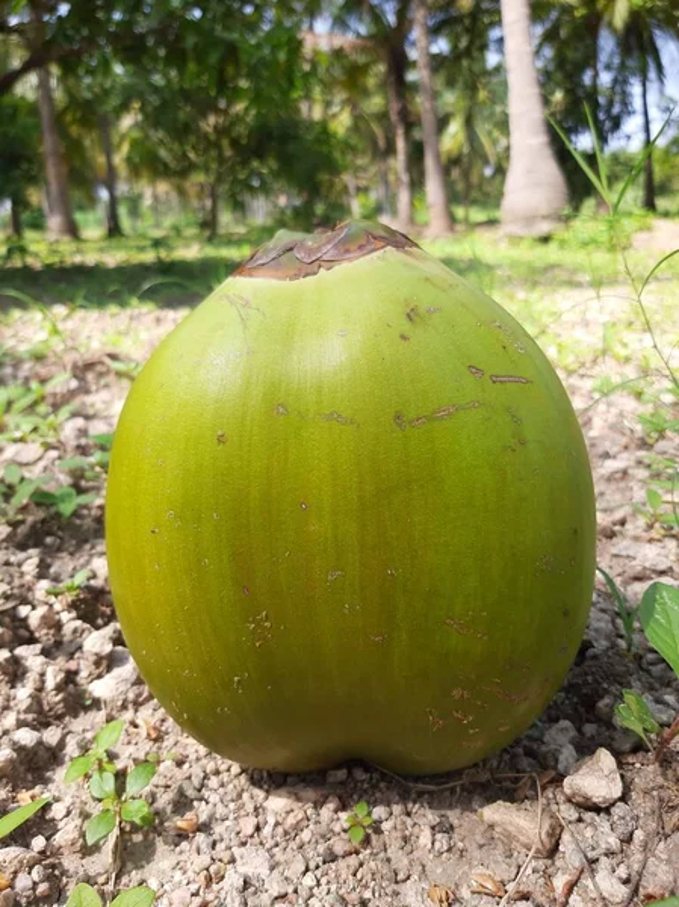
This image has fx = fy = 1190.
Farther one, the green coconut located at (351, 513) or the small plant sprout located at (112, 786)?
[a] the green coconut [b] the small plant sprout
[b]
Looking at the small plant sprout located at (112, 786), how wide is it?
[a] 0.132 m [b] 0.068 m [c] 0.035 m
[c]
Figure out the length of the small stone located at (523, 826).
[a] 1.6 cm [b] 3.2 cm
[b]
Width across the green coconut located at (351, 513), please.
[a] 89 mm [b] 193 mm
[b]
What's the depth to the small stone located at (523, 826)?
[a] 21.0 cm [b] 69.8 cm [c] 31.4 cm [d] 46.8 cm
[d]
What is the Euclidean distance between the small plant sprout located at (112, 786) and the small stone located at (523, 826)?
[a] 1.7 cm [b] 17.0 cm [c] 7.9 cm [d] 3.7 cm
[b]
